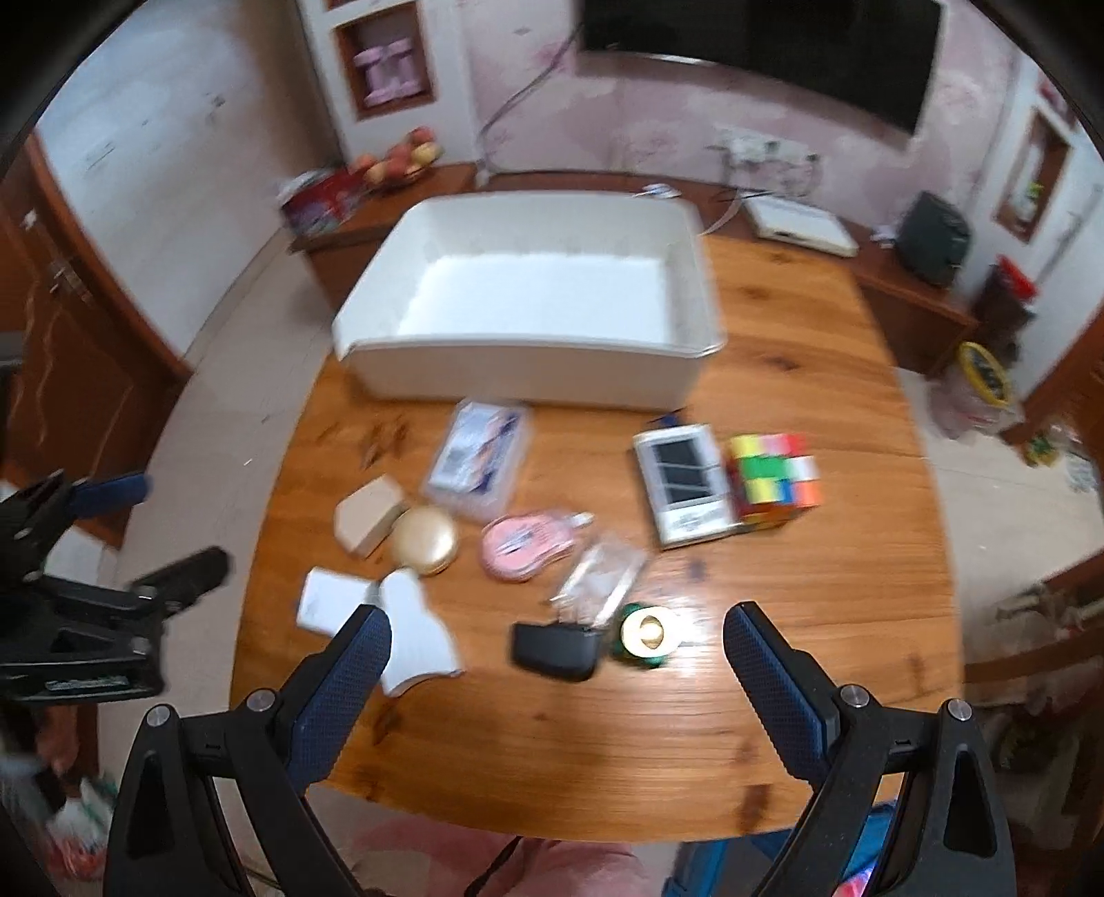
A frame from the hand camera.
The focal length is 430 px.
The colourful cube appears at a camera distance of 258 millimetres.
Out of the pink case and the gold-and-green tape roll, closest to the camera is the gold-and-green tape roll.
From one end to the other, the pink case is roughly 67 millimetres.
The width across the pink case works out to 42 millimetres.
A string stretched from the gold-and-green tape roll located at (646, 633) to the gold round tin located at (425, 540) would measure 164 millimetres.
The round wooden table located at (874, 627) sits 259 millimetres from the camera.
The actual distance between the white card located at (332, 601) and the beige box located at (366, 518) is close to 67 millimetres.
